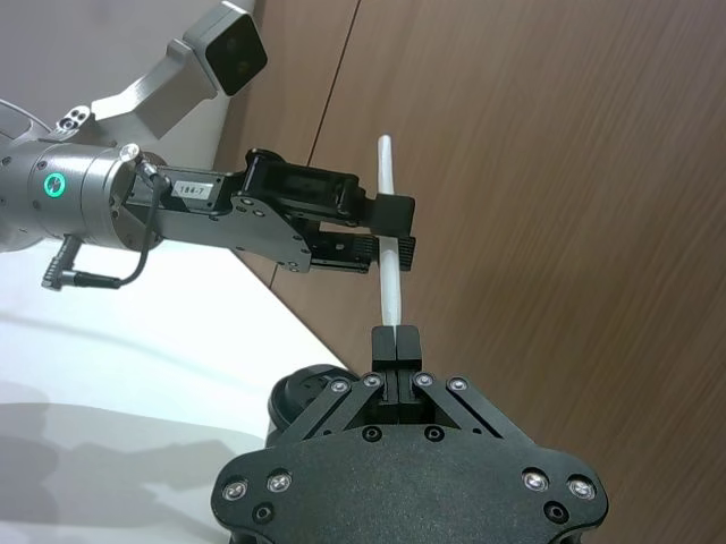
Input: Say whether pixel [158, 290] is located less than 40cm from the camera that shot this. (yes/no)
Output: no
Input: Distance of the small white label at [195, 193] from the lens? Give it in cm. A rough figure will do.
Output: around 23cm
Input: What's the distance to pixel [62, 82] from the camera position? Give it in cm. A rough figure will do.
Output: around 88cm
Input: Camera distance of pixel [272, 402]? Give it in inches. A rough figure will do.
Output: around 13in
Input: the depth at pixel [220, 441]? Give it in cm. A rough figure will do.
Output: around 40cm
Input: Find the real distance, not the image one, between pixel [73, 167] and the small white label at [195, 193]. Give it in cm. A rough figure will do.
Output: around 7cm
